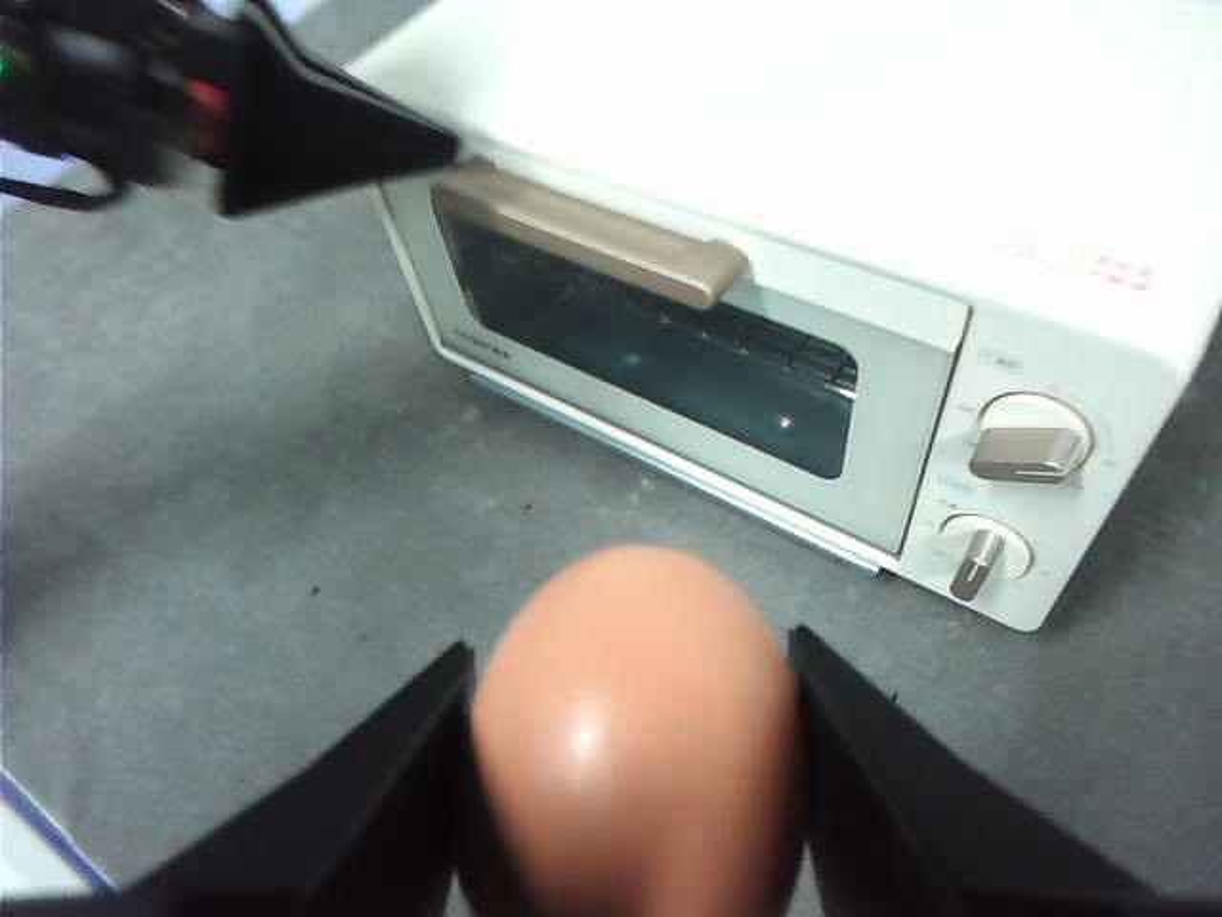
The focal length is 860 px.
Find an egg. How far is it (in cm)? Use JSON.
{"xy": [638, 726], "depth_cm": 9.0}
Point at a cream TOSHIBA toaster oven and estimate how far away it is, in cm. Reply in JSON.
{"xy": [867, 266], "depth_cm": 29.0}
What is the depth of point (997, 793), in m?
0.079
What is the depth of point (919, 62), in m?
0.350
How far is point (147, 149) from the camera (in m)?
0.285
